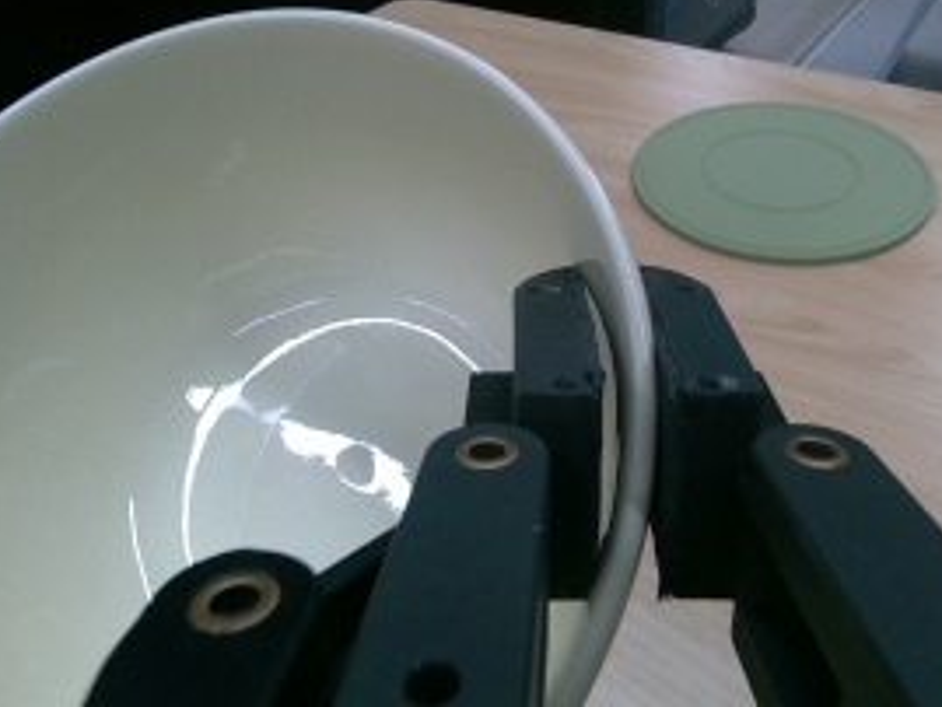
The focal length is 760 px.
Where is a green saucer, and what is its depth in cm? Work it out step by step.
Position in the image: (786, 183)
Endpoints: (635, 183), (933, 183)
Apparent size = 933 − 635 = 298 px
Actual size ≈ 15.6 cm
Depth = focal length × actual size ÷ apparent size = 760 × 15.6 ÷ 298 = 39.8 cm
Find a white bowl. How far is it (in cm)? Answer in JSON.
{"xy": [152, 330], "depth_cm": 16.2}
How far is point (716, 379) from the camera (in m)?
0.075
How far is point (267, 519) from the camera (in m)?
0.163
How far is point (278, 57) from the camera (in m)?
0.138
